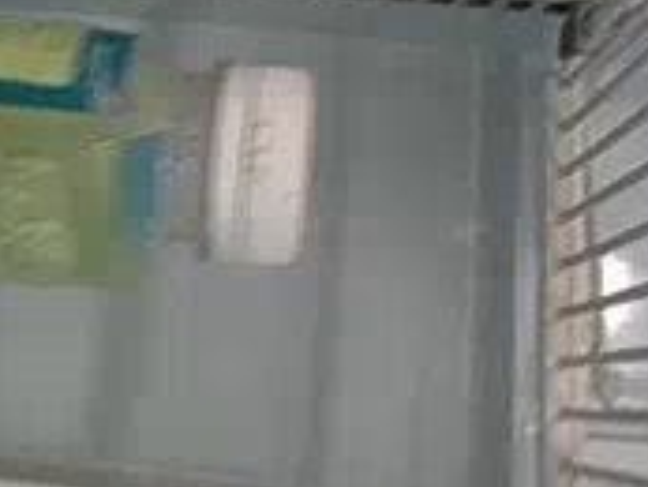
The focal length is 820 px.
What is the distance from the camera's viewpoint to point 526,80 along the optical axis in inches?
13.04

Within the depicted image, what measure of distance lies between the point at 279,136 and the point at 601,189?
0.156 m

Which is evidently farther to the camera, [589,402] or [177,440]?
[177,440]

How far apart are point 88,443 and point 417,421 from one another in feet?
0.403

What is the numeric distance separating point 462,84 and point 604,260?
99mm

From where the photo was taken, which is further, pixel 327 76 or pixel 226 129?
pixel 327 76

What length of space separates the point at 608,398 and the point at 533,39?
0.139m

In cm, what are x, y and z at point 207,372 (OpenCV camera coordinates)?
(-4.5, 4.9, 30.9)

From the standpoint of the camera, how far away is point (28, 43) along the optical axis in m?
0.139

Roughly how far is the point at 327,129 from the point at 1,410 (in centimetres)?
16.6

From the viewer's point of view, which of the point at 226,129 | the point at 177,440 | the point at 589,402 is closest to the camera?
the point at 226,129

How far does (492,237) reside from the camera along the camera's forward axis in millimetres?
327

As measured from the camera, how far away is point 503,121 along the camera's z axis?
1.089 ft

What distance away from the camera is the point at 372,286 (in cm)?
32.0

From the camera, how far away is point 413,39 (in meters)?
0.328

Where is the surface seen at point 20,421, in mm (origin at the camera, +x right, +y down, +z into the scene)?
(-114, 67, 300)

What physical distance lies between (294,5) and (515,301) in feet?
0.466

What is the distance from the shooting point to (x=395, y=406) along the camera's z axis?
31.4cm

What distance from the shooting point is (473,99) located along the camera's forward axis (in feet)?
1.088

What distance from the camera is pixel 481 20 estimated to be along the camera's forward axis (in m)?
0.314

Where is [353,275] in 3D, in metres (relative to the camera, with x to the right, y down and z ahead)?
(0.010, 0.012, 0.320)

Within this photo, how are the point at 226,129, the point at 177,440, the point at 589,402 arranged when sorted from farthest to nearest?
the point at 177,440, the point at 589,402, the point at 226,129

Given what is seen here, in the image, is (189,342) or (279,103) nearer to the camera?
(279,103)
